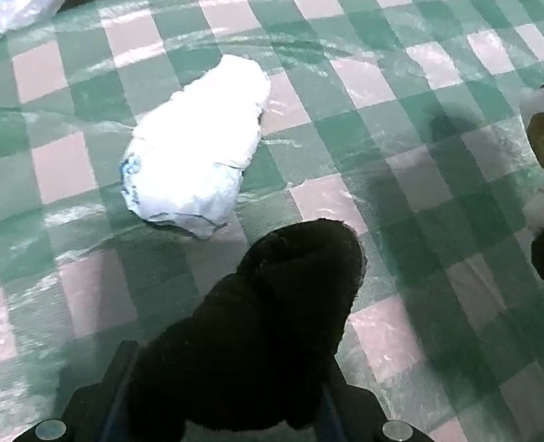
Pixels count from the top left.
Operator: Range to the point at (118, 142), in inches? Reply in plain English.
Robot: The estimated depth of the point at (118, 142) from the camera is 7.9in.
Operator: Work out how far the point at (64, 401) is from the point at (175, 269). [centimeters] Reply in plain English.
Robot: In the real scene, the point at (64, 401) and the point at (175, 269) are separated by 8.0cm, point to point.
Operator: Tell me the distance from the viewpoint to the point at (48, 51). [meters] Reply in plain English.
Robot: Seen from the camera, the point at (48, 51) lies at a depth of 0.206m.
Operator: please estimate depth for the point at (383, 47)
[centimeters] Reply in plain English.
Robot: The z-distance from the camera to the point at (383, 47) is 24.7cm.
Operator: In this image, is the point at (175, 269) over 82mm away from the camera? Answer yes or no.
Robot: Yes
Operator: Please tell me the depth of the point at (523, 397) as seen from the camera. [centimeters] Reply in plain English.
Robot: The camera is separated from the point at (523, 397) by 17.6cm.
